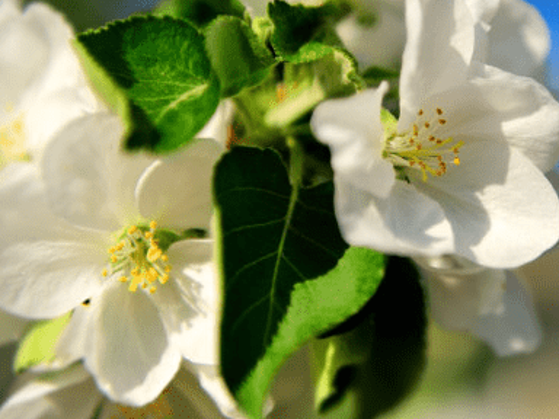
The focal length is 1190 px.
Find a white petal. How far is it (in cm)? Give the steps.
Position in the image: (498, 205)
Opposite edges: (450, 169), (546, 249)
Span in the image = sqrt((546 - 450)^2 + (249 - 169)^2) = 125 px
True span: about 1.8 cm
Depth = focal length * true span / span in the image = 1190 * 1.8 / 125 = 17.1 cm
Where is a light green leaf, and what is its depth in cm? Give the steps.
Position in the image: (281, 269)
Opposite edges: (258, 415), (275, 153)
Span in the image = sqrt((275 - 258)^2 + (415 - 153)^2) = 263 px
True span: about 3.6 cm
Depth = focal length * true span / span in the image = 1190 * 3.6 / 263 = 16.3 cm
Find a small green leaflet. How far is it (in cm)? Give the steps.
Position in the image: (153, 79)
Opposite edges: (109, 24), (195, 134)
Span in the image = sqrt((195 - 109)^2 + (134 - 24)^2) = 140 px
True span: about 2.0 cm
Depth = focal length * true span / span in the image = 1190 * 2.0 / 140 = 17.0 cm
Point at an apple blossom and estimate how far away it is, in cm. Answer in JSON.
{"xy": [446, 147], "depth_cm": 18.3}
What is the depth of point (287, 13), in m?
0.176
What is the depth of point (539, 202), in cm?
17.5
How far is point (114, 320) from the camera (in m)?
0.175
